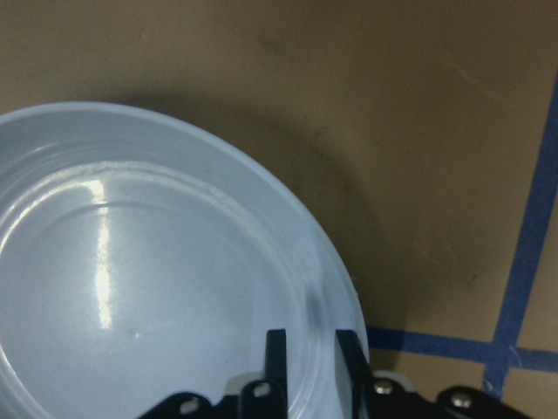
How far into the scene is pixel <51, 208>, counting from the camera? Tell me briefly.
Looking through the camera, pixel <51, 208> is about 0.171m away.
Say how far pixel <51, 208> is from pixel <359, 180>. Tell me briefly.
In the real scene, pixel <51, 208> and pixel <359, 180> are separated by 0.129m, point to point.
Estimate the real-world distance between pixel <271, 190> and pixel <407, 189>. Tell me briefly.
The distance from pixel <271, 190> to pixel <407, 189> is 0.054m.
Depth reading at pixel <398, 173>? Tell me briefly.
Pixel <398, 173> lies at roughly 0.160m from the camera.
